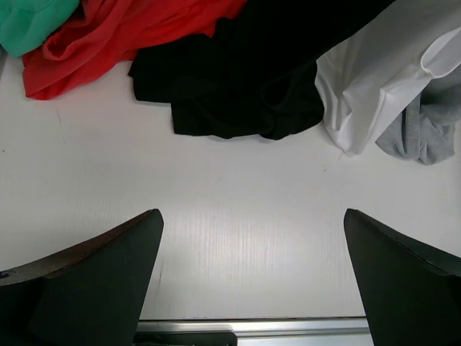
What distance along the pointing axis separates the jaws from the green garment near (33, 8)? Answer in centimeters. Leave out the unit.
18.5
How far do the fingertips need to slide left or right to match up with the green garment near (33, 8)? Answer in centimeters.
left by 17.9
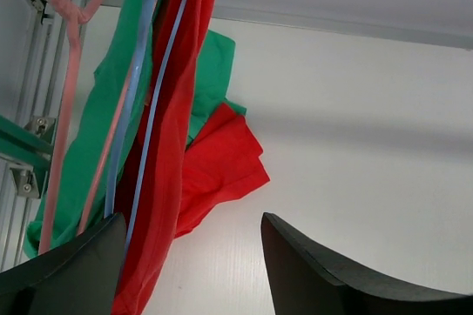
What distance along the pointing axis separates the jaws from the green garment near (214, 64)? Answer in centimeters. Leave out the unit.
40.6
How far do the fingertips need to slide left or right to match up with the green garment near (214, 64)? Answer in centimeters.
right by 3.0
